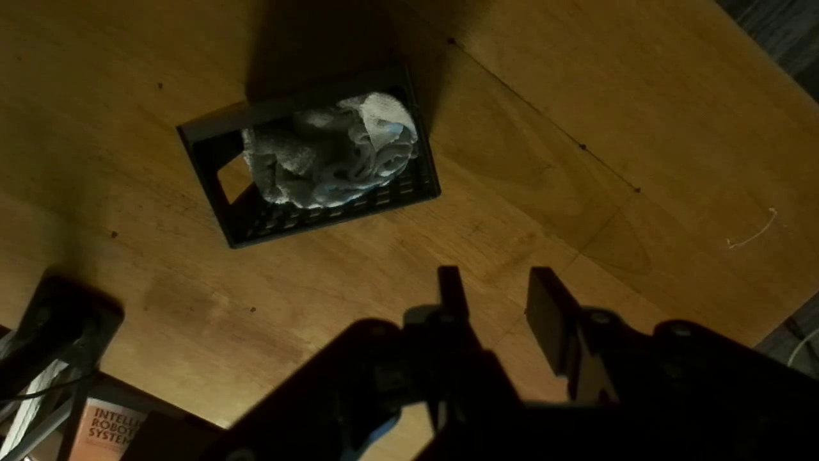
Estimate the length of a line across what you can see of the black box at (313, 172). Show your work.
Physical size ≈ 9.5 cm
Edges: (292, 95), (328, 224)
Apparent size = √((328 - 292)² + (224 - 95)²) = 134 px
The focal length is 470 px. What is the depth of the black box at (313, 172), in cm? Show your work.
Distance from the camera = focal length × physical size / apparent size = 470 × 9.5 / 134 = 33.3 cm
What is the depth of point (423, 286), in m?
0.456
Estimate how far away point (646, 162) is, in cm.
41.0
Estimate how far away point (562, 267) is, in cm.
45.1
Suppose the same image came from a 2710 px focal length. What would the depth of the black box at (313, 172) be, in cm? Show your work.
Distance from the camera = focal length × physical size / apparent size = 2710 × 9.5 / 134 = 192.1 cm
